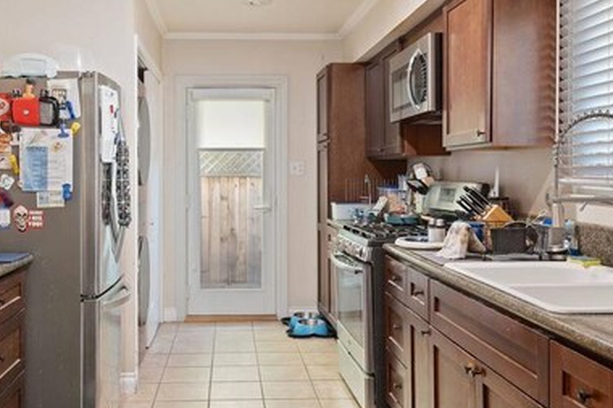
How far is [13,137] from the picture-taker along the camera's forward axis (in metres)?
2.50

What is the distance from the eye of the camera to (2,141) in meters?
2.50

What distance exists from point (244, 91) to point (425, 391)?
3.32m

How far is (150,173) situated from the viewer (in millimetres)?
4403

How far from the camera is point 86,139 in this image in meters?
2.57

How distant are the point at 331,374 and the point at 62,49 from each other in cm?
256

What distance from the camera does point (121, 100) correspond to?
3252 millimetres

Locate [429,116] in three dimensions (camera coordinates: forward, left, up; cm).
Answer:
(361, -71, 51)

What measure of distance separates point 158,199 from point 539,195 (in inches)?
117

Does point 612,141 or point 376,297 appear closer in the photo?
point 612,141

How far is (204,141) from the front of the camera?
17.0 feet

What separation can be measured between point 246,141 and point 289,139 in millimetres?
384

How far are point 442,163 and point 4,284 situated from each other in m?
2.83

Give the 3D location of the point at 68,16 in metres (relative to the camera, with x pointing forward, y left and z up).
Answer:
(3.30, 1.37, 1.08)

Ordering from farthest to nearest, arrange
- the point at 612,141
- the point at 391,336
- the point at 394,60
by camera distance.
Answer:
the point at 394,60 > the point at 391,336 > the point at 612,141

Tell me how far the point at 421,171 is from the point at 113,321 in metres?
2.20

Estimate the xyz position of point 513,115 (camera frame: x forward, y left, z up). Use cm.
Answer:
(262, -85, 37)

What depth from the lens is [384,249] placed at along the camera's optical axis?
3.09 metres

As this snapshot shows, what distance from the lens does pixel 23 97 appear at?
2.49 metres

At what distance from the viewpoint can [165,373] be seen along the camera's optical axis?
3791 millimetres

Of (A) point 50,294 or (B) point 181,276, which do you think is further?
(B) point 181,276

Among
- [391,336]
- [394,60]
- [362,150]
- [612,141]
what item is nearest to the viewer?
[612,141]

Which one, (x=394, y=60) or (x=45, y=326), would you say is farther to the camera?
(x=394, y=60)
